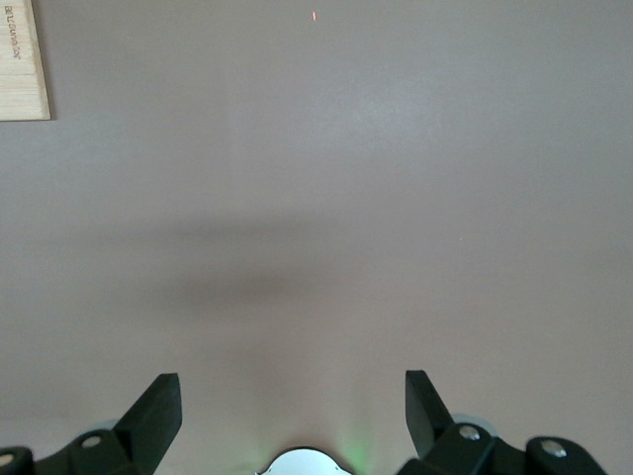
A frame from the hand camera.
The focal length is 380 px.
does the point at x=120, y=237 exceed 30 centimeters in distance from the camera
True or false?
True.
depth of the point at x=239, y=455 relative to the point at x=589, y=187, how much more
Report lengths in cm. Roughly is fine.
11 centimeters.
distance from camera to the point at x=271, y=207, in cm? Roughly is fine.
62 centimeters.
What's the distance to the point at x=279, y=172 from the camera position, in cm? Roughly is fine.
61 centimeters.
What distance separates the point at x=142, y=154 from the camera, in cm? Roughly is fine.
60 centimeters.
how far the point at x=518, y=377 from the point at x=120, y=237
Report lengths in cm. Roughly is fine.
73 centimeters.
